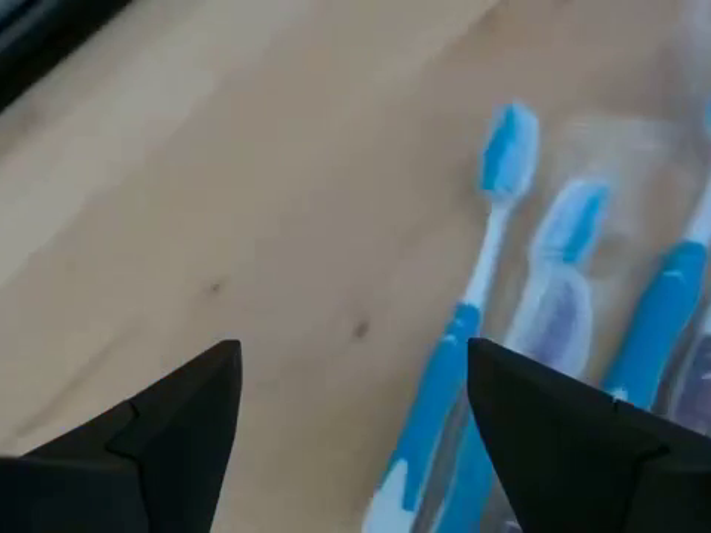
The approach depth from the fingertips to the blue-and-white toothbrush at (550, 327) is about twenty-five millimetres.
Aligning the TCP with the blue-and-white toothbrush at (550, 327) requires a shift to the right.
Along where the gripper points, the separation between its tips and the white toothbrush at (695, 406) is ten millimetres.
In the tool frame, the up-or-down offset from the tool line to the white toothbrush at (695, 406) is twenty-two millimetres down.
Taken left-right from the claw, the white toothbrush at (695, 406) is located ninety-three millimetres right.
